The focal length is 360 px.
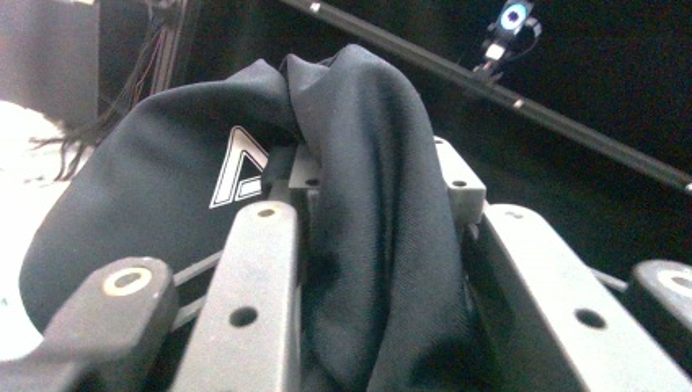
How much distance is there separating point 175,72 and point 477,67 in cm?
113.4

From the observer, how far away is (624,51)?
1122 mm

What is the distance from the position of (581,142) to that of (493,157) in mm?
291

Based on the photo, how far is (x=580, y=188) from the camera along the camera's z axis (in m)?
1.343

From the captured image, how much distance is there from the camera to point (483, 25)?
46.58 inches

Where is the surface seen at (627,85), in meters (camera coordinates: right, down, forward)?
(0.927, -0.364, 1.158)

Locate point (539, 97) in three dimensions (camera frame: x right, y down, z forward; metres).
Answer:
(0.675, -0.347, 1.231)

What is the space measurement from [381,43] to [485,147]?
0.552m

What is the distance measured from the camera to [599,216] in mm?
1373

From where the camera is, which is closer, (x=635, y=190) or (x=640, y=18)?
(x=640, y=18)

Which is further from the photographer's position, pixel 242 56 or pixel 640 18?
pixel 242 56

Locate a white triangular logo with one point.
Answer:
(240,165)

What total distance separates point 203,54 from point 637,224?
182.0cm

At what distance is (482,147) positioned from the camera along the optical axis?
4.450 feet

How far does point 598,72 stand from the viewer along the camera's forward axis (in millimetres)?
1161

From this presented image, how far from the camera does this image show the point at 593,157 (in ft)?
4.219

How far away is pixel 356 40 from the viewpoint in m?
1.268
